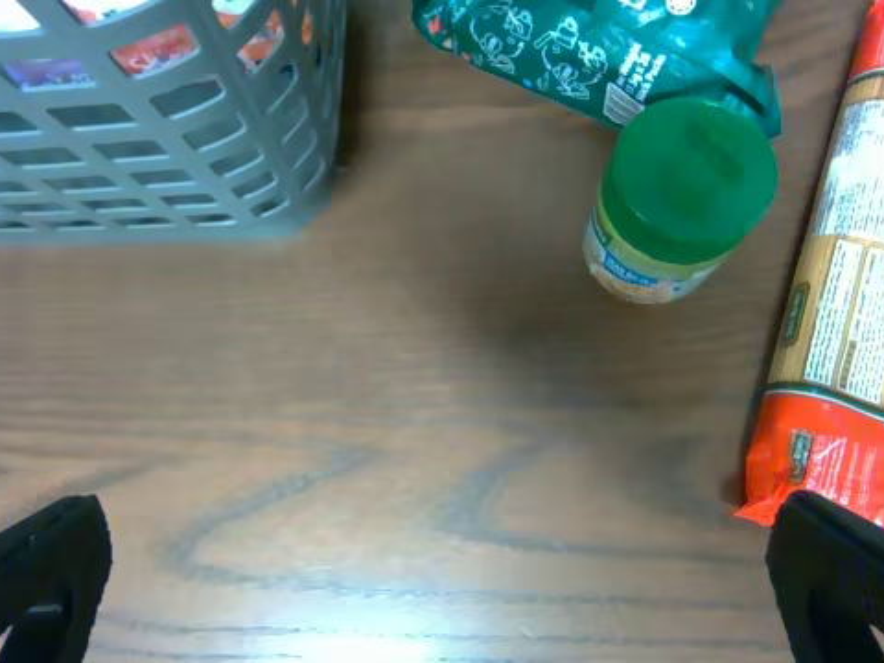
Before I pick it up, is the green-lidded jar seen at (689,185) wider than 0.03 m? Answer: yes
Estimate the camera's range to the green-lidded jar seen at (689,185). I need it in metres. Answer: 0.237 m
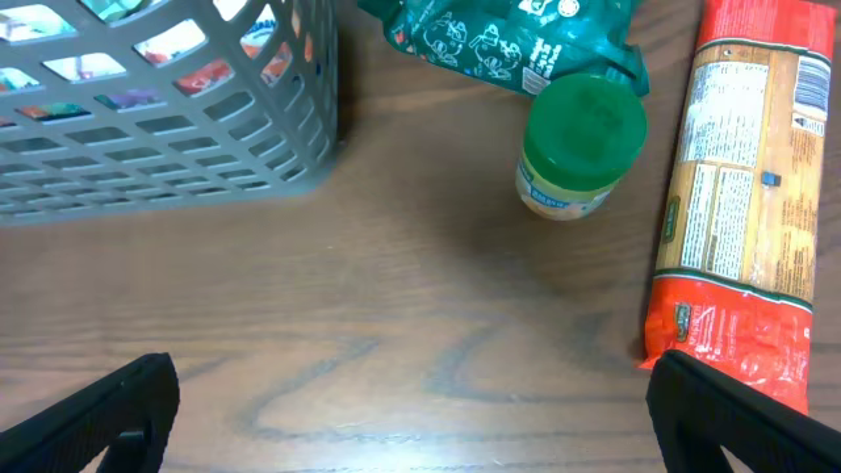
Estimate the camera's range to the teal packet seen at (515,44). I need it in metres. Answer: 0.286 m
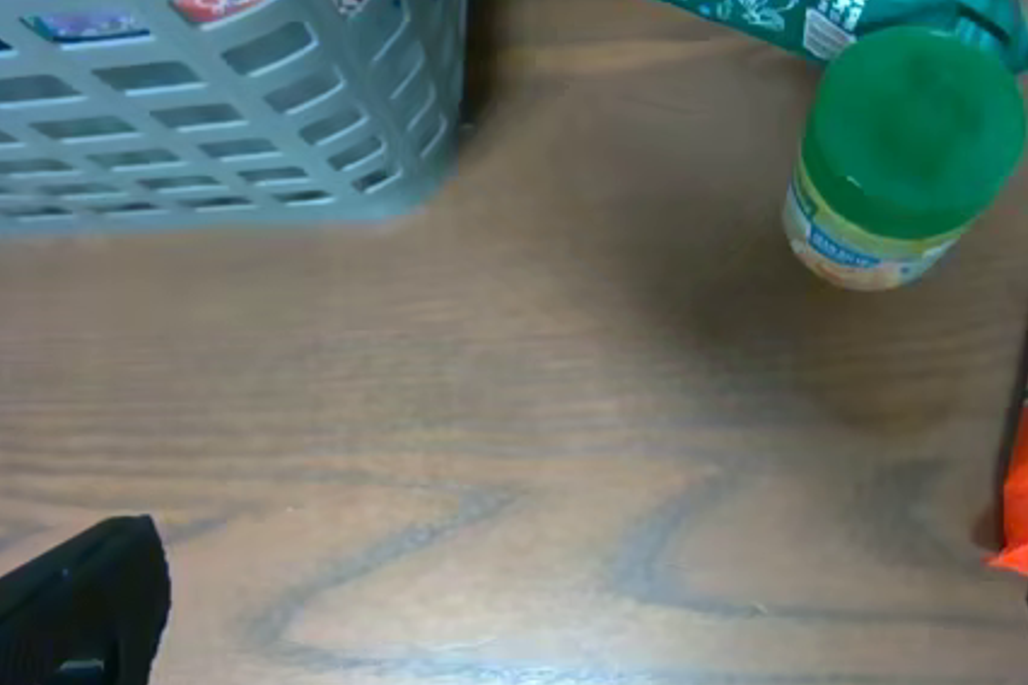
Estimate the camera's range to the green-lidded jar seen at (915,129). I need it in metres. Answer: 0.242 m
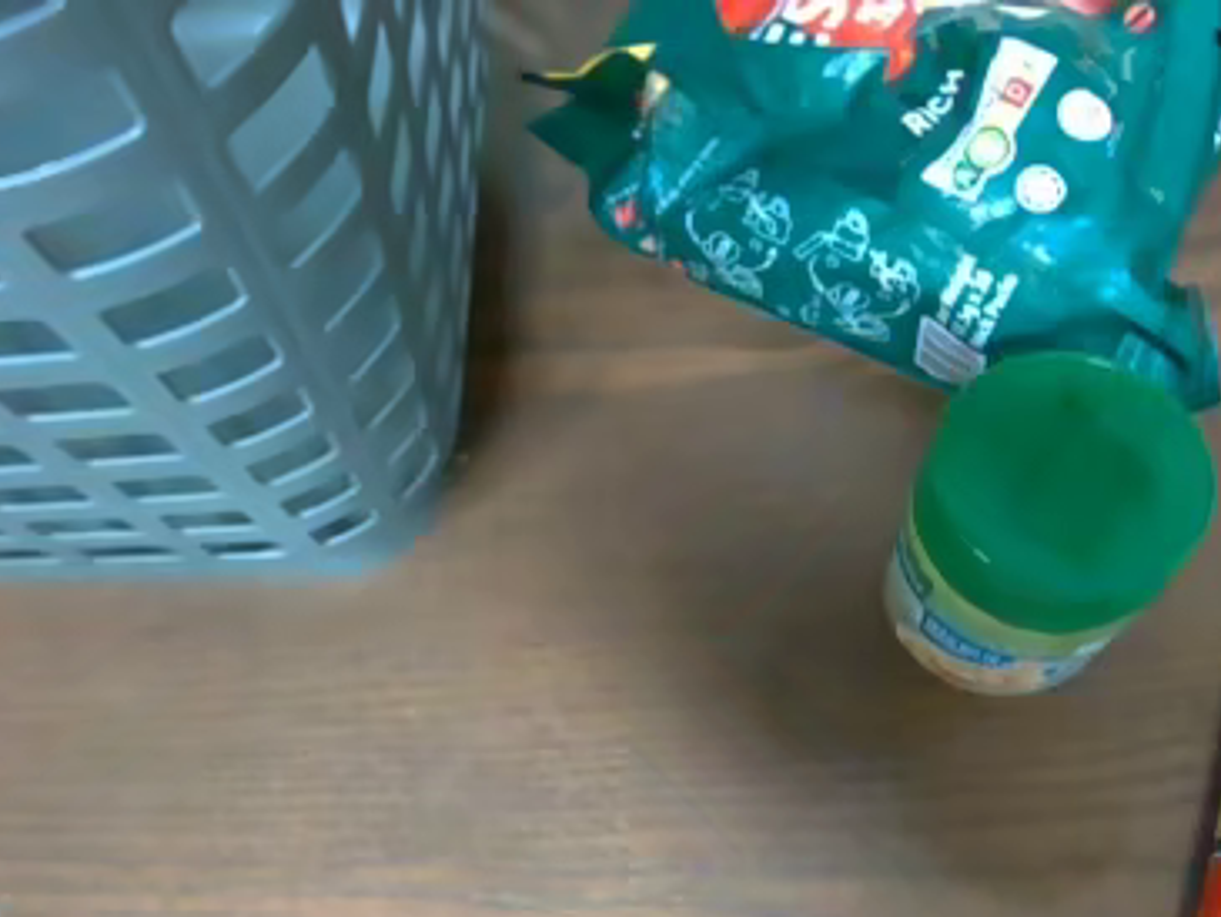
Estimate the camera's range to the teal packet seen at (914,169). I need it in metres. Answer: 0.300 m
